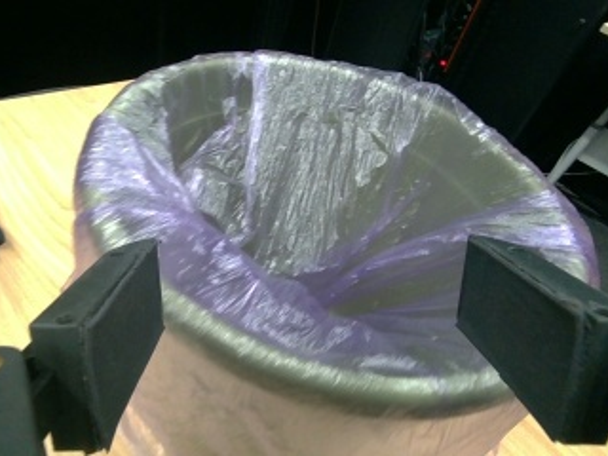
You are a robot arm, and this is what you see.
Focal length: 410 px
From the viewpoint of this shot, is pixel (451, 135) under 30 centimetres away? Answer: yes
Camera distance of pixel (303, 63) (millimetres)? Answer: 244 millimetres.
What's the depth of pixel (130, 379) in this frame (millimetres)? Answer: The camera is 76 millimetres from pixel (130, 379).
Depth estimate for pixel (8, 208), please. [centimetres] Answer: I'd say 36.5 centimetres.
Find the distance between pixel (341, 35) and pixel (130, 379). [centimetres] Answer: About 165.7 centimetres apart.
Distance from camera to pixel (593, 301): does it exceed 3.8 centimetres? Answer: yes
